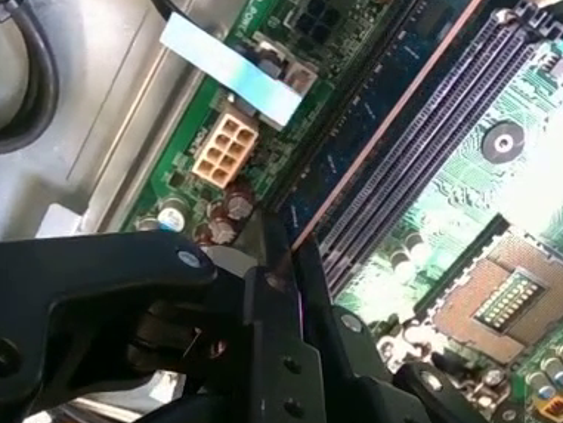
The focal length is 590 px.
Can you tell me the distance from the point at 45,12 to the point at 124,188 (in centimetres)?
5.2

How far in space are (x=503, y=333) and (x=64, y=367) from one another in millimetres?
152

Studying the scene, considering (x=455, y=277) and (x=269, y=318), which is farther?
(x=455, y=277)

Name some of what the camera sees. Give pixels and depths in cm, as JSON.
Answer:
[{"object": "ram", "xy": [387, 113], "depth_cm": 13.7}, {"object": "white connector", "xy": [226, 151], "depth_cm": 15.3}]

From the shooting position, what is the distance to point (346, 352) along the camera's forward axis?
112 mm

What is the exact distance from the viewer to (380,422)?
88 millimetres

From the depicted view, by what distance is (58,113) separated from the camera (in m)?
0.17

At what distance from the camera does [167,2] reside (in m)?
0.14

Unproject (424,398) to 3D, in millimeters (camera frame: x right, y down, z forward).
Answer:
(27, 35, 109)

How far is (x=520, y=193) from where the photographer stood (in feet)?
0.57

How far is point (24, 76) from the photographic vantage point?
16.8 cm

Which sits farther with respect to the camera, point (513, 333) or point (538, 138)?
point (513, 333)

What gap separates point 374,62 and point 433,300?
0.265 ft

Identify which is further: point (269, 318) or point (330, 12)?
point (330, 12)

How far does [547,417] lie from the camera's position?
0.21 metres

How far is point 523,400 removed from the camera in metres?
0.21

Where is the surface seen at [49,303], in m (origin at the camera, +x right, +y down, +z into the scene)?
(-0.032, 0.013, 0.079)
